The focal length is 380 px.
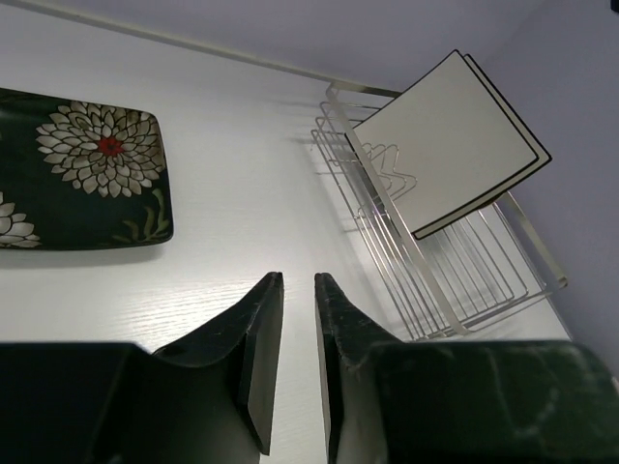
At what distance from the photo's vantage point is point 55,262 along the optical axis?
35.0cm

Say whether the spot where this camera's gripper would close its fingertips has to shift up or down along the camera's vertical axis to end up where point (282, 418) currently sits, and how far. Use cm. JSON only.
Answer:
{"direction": "down", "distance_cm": 16.6}

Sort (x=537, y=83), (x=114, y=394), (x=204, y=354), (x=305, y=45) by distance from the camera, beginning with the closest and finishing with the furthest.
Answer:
(x=114, y=394) < (x=204, y=354) < (x=305, y=45) < (x=537, y=83)

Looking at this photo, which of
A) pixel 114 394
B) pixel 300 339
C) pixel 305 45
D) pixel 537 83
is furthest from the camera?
pixel 537 83

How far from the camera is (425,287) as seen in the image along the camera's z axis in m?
0.590

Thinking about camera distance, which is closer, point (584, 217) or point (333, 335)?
point (333, 335)

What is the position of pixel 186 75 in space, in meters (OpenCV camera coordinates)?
(-0.190, -0.244, 0.568)

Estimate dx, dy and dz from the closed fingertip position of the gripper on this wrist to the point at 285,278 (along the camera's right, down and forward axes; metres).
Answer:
(-0.027, 0.035, 0.320)

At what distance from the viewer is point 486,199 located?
0.527 metres

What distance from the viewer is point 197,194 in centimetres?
46.8

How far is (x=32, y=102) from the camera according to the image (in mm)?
387

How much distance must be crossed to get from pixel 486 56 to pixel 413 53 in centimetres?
20.5

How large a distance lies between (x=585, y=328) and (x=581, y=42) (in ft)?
1.860

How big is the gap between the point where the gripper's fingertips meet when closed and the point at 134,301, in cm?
28.0

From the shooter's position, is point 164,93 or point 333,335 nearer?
point 333,335

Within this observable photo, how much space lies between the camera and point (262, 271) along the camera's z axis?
459 mm

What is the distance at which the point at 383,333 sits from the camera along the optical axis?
86 millimetres

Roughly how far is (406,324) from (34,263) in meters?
0.440

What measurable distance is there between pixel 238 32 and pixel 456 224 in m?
0.527

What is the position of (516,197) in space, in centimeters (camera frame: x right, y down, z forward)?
(46.4, -9.0, 85.1)

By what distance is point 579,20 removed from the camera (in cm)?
73.7

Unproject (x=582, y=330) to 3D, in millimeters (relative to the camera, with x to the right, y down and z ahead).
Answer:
(548, 188, 758)

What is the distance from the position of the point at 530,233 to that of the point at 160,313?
28.37 inches

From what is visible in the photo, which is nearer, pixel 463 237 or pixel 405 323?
pixel 405 323

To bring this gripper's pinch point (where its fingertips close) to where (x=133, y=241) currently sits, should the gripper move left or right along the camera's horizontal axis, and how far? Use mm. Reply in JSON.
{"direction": "left", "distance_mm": 171}

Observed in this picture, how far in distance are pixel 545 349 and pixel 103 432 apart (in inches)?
1.53

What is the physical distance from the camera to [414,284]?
57.7cm
